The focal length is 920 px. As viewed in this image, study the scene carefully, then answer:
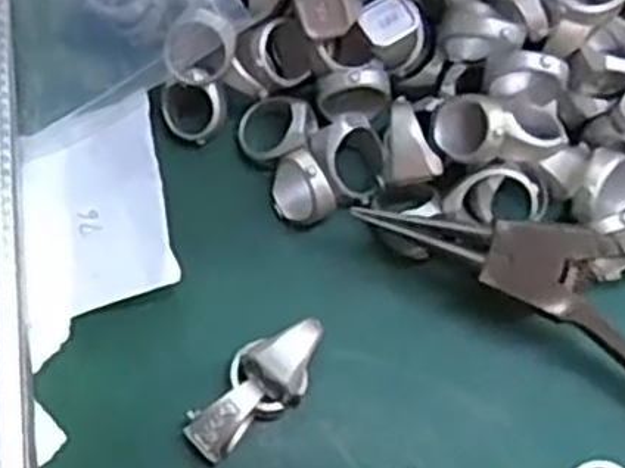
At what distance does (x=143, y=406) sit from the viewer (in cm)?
29.9

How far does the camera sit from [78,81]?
31.8 cm

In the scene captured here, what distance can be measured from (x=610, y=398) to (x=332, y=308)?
0.10 metres

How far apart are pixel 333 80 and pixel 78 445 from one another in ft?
0.49

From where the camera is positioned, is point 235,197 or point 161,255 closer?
point 161,255

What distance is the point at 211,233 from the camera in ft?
1.06

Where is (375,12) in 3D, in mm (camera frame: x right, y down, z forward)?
(20, -74, 313)

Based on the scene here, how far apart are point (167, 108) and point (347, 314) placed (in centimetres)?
9.6

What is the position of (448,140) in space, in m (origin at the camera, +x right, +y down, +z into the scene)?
(0.044, -0.031, 0.315)

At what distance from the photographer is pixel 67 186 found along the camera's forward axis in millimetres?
316

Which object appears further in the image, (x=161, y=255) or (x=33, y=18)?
(x=33, y=18)

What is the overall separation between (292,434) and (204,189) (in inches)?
3.55

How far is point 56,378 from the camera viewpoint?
0.973 ft

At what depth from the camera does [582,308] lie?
301mm

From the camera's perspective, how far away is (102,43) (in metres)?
0.32

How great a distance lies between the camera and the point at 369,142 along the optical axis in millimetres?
329

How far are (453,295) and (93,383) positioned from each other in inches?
4.94

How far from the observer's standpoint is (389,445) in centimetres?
30.6

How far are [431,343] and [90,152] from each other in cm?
13.4

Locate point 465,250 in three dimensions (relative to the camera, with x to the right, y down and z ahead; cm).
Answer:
(4.7, 0.5, 30.0)
